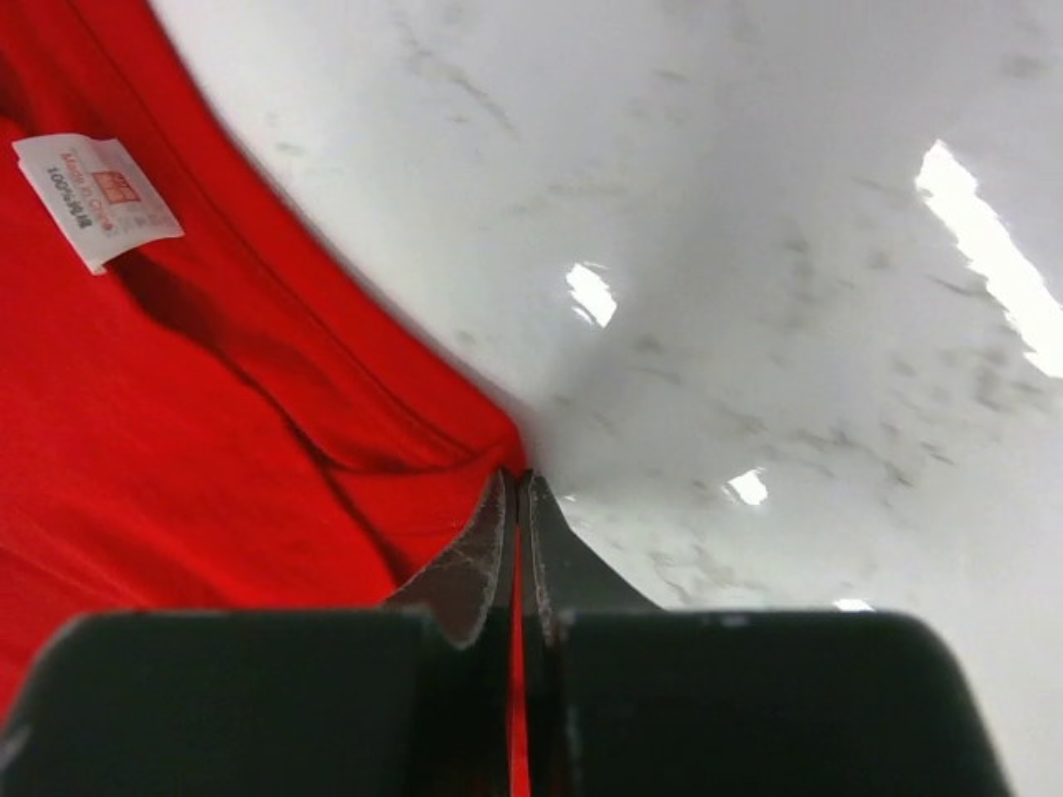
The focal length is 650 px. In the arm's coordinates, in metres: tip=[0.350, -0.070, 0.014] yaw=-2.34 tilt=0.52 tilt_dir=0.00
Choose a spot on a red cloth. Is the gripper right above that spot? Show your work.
Red cloth: pixel (230, 435)
Going straight down, the gripper lands at: (526, 481)
Error right in the picture ~ -0.082 m
Error up in the picture ~ -0.001 m
Picture right, in the arm's axes = (cos(yaw), sin(yaw)) = (cos(-2.34), sin(-2.34)) = (-0.696, -0.718)
Picture up, in the arm's axes = (-sin(yaw), cos(yaw)) = (0.718, -0.696)
Move = error right * picture right + error up * picture up = -0.082 * (-0.696, -0.718) + (-0.001) * (0.718, -0.696) = (0.056, 0.060) m
Goal = tip + move = (0.350, -0.070) + (0.056, 0.060) = (0.406, -0.010) m
Length of the move = sqrt(0.056**2 + 0.060**2) = 0.082 m
Lined up (within 0.02 m)? 0.082 >= 0.02, so no
